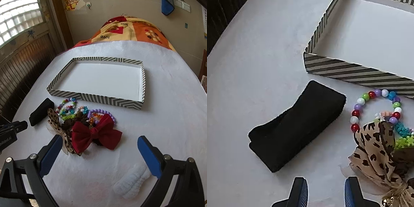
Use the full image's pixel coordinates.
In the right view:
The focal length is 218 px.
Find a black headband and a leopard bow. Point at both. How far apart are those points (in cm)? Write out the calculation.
Black headband: pixel (297, 126), depth: about 21.4 cm
Leopard bow: pixel (380, 173), depth: about 19.8 cm
Difference across the image: about 9.2 cm
Depth difference = 21.4 - 19.8 = 1.6 cm
Distance = sqrt(difference across the image^2 + depth difference^2) = sqrt(9.2^2 + 1.6^2) = 9.3 cm
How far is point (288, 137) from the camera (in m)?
0.21
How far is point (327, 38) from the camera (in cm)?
31.2
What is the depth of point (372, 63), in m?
0.29
